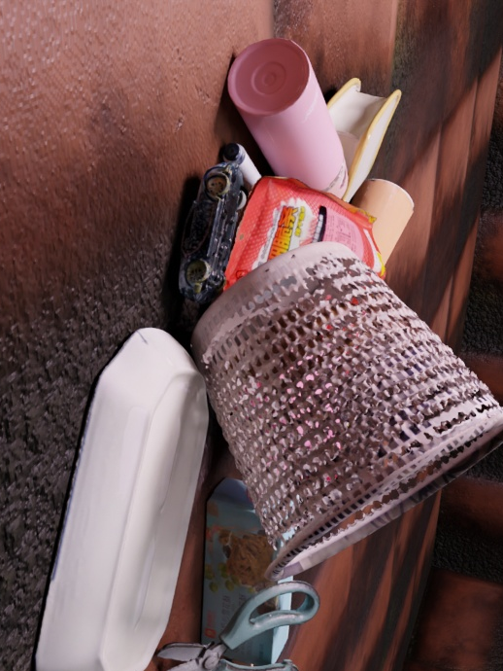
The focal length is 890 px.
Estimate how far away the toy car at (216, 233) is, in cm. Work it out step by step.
Edges: (228, 163), (192, 301)
Physical size ~ 10.4 cm
Apparent size = sqrt((228 - 192)**2 + (301 - 163)**2) = 143 px
Distance = focal length * physical size / apparent size = 890 * 10.4 / 143 = 64.7 cm
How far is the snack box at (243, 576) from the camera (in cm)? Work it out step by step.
Edges: (242, 482), (234, 661)
Physical size ~ 16.8 cm
Apparent size = sqrt((242 - 234)**2 + (661 - 482)**2) = 179 px
Distance = focal length * physical size / apparent size = 890 * 16.8 / 179 = 83.5 cm
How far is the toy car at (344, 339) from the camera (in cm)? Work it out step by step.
Edges: (342, 301), (340, 370)
Physical size ~ 8.3 cm
Apparent size = sqrt((342 - 340)**2 + (370 - 301)**2) = 69 px
Distance = focal length * physical size / apparent size = 890 * 8.3 / 69 = 107.1 cm
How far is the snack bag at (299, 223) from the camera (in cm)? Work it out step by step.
Edges: (225, 266), (385, 266)
Physical size ~ 13.9 cm
Apparent size = 385 - 225 = 160 px
Distance = focal length * physical size / apparent size = 890 * 13.9 / 160 = 77.3 cm
